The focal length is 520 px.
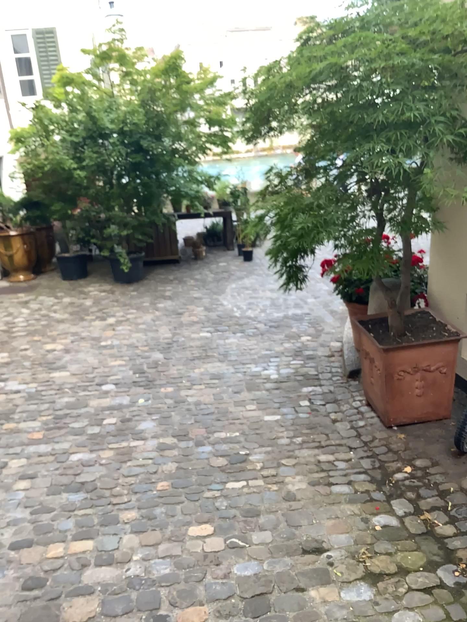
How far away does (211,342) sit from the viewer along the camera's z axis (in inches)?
193

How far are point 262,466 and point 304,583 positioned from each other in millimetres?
861

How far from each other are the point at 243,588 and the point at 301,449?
1087 millimetres

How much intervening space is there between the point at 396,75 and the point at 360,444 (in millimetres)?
1953

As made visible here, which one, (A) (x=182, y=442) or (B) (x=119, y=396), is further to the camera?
(B) (x=119, y=396)

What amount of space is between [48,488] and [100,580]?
2.56ft

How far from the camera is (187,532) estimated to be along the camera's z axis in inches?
91.7

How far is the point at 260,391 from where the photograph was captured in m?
3.81

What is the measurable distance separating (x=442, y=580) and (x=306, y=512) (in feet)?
2.09

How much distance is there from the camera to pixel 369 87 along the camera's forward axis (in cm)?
221

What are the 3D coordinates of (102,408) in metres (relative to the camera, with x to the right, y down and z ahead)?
(-0.91, 0.72, 3.62)

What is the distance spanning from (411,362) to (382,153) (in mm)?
1275

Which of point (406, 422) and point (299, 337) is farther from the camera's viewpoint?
point (299, 337)

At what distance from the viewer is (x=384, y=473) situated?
270cm

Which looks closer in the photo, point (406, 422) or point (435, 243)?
point (406, 422)

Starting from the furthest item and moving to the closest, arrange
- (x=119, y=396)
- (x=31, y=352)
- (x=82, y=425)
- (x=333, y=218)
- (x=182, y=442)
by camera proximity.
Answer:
(x=31, y=352), (x=119, y=396), (x=82, y=425), (x=182, y=442), (x=333, y=218)

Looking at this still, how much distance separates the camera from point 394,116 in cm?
214

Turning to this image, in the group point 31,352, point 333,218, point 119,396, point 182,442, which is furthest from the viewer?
point 31,352

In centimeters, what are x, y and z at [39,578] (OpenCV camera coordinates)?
(-78, 110, 210)

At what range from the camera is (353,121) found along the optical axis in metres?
2.35

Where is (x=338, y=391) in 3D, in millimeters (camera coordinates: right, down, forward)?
(762, 628, 3762)

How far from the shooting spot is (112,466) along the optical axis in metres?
2.89

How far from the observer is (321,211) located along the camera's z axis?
251 centimetres
